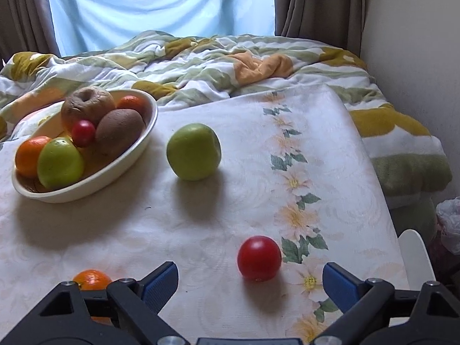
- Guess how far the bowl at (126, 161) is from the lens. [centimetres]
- 22.8 cm
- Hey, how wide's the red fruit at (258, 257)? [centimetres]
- 3.0 cm
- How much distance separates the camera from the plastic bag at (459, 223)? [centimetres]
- 49.9 cm
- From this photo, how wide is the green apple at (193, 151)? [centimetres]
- 4.7 cm
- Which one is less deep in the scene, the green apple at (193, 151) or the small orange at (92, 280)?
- the small orange
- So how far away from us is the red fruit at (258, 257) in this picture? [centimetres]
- 17.0 cm
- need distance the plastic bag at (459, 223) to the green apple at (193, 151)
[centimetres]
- 63.6 cm
